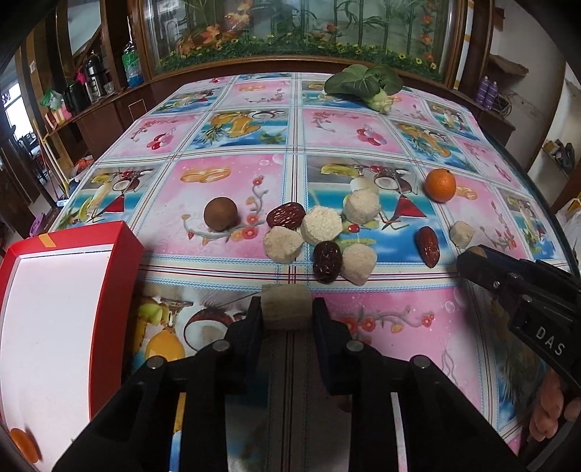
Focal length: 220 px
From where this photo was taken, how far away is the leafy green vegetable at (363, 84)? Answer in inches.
11.5 in
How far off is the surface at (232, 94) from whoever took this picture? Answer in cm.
35.8 cm
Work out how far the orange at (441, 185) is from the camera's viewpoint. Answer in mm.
166 mm
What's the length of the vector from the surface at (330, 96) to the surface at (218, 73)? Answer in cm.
92.8 cm
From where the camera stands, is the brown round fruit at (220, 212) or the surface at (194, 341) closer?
the surface at (194, 341)
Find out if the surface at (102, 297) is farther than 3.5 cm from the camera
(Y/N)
Y
